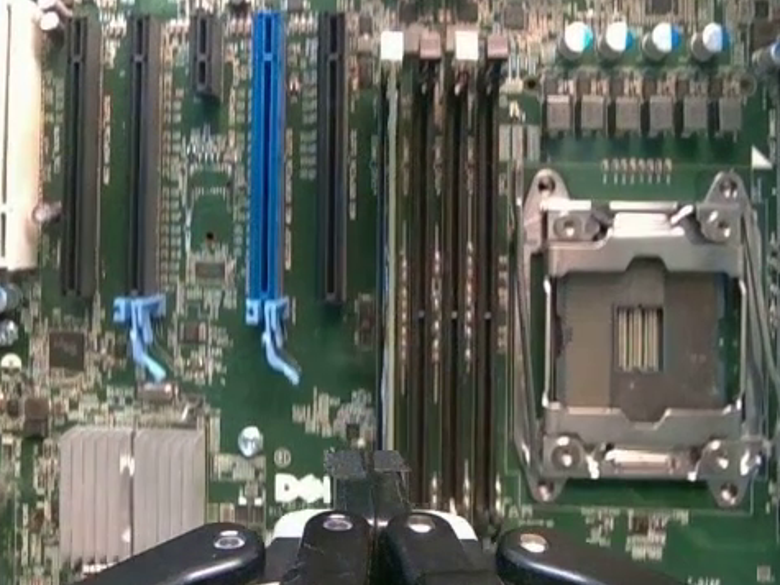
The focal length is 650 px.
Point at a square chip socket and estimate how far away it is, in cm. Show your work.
Location: (644, 377)
Edge pixels: (647, 479), (652, 201)
Size in pixels = sqrt((652 - 647)**2 + (479 - 201)**2) = 278 px
Physical size ~ 8.5 cm
Distance = focal length * physical size / size in pixels = 650 * 8.5 / 278 = 19.9 cm
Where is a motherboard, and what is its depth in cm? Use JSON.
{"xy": [348, 156], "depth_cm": 20.8}
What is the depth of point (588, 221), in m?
0.201
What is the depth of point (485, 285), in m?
0.202
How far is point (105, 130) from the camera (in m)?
0.214
